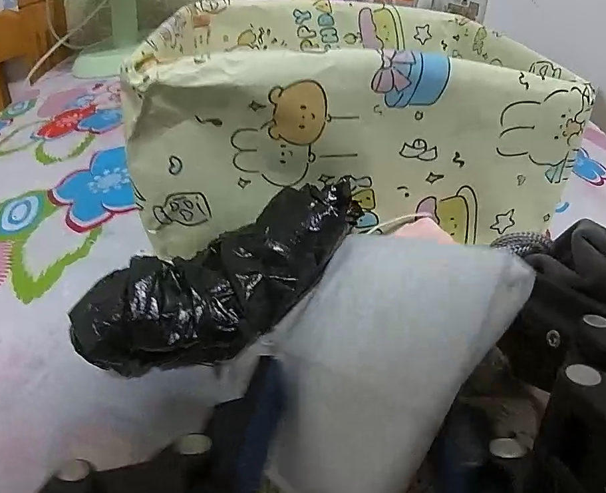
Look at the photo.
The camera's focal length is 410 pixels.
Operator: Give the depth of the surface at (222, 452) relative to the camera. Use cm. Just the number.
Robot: 7.5
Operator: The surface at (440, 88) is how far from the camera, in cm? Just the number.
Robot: 13.1
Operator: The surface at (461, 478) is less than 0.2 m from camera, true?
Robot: Yes.
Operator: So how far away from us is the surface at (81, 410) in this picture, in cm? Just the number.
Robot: 13.1
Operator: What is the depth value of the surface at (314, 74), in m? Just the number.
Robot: 0.122
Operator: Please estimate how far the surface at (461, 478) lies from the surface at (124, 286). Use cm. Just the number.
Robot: 10.6
